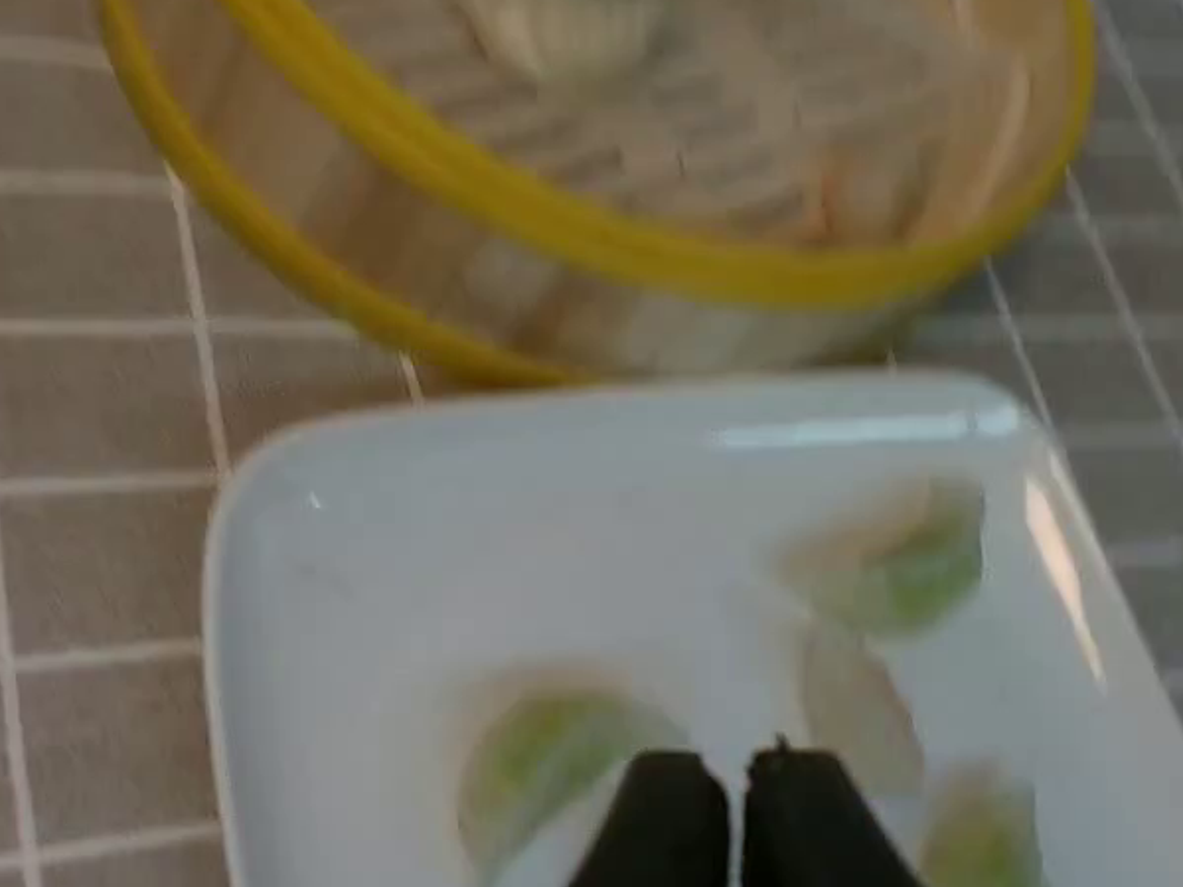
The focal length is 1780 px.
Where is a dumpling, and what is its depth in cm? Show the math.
Location: (567, 731)
Endpoints: (459, 831), (630, 700)
Span in pixels = √((630 − 459)² + (831 − 700)²) = 215 px
True span ≈ 4.8 cm
Distance = focal length × true span / span in pixels = 1780 × 4.8 / 215 = 39.7 cm
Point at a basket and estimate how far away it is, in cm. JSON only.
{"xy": [401, 208], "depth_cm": 38.5}
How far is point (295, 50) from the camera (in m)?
0.372
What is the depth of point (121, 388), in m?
0.387
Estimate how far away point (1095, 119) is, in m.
0.605
